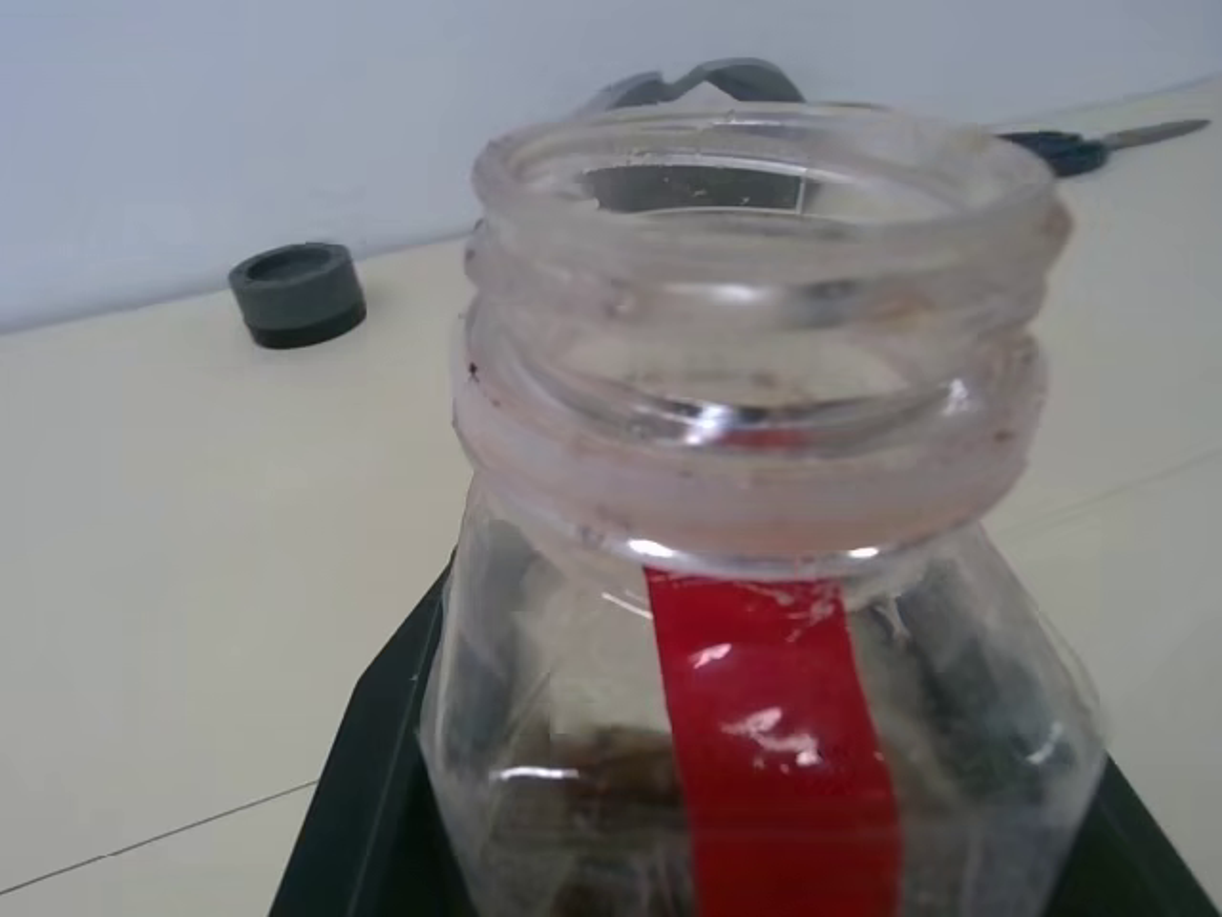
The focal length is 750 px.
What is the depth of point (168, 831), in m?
0.188
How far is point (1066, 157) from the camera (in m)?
0.480
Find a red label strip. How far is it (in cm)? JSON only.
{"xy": [757, 830], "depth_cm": 6.2}
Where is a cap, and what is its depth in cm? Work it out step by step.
Location: (298, 295)
Endpoints: (244, 311), (355, 277)
Apparent span = sqrt((355 - 244)^2 + (311 - 277)^2) = 116 px
Actual span ≈ 6.3 cm
Distance from the camera = focal length * actual span / apparent span = 750 * 6.3 / 116 = 40.7 cm
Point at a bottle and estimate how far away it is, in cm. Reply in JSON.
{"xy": [631, 740], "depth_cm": 7.0}
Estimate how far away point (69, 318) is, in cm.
47.3
